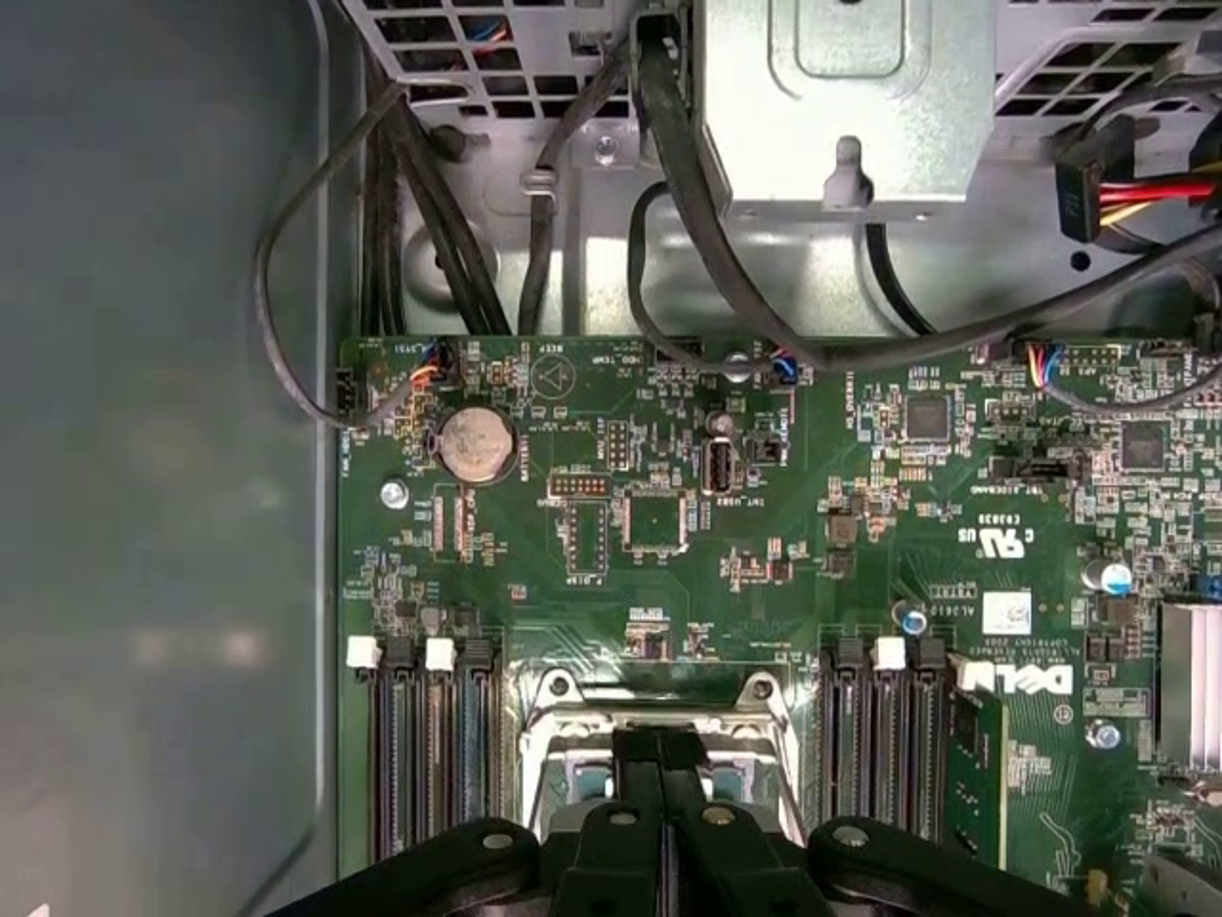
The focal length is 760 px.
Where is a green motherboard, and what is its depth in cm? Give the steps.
Pixel: (631, 520)
Edges: (340, 612), (1161, 633)
Size in pixels = √((1161 − 340)² + (633 − 612)²) = 821 px
Real size ≈ 22.6 cm
Depth = focal length × real size ÷ size in pixels = 760 × 22.6 ÷ 821 = 20.9 cm
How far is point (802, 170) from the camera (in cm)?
12.5
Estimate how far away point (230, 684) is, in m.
0.161
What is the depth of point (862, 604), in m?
0.206
